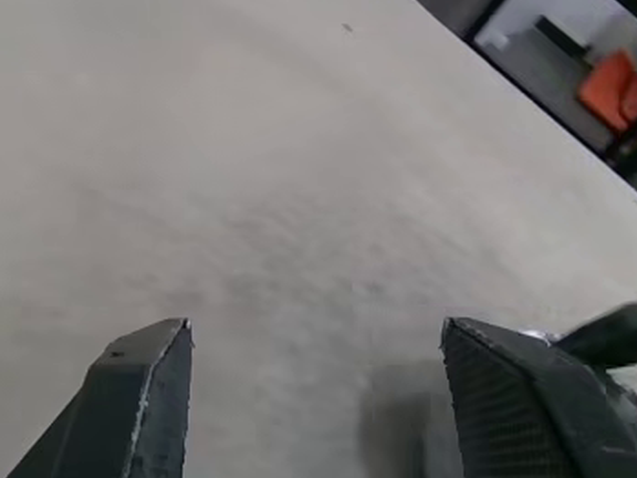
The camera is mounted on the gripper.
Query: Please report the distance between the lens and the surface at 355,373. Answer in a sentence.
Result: The distance from the camera to the surface at 355,373 is 25.6cm.
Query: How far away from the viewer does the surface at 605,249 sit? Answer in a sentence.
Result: The surface at 605,249 appears at a camera distance of 46.3cm.
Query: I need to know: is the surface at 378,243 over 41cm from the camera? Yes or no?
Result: No.
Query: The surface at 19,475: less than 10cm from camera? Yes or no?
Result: Yes.
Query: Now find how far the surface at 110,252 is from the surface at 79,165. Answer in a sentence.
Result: The distance separating the surface at 79,165 and the surface at 110,252 is roughly 4.0cm.
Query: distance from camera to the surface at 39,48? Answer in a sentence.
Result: Along the camera's viewing axis, the surface at 39,48 is 28.2cm out.
